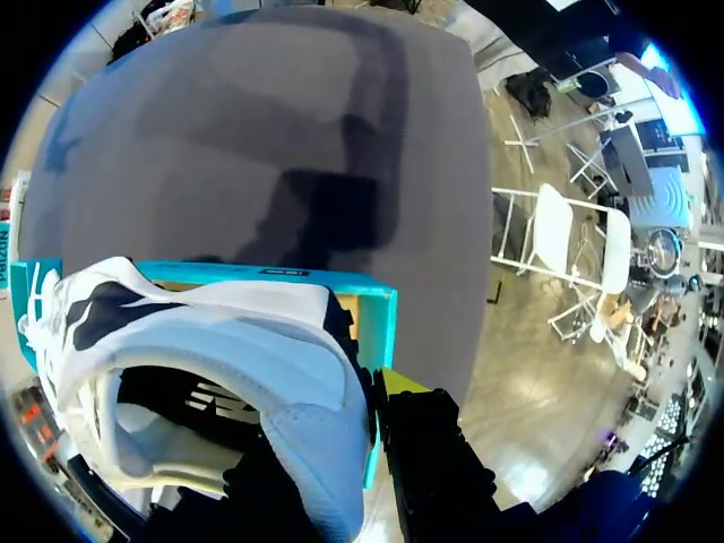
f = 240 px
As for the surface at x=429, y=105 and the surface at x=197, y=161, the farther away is the surface at x=429, y=105.
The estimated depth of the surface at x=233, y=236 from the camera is 314 millimetres.
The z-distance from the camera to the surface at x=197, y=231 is 301 millimetres.
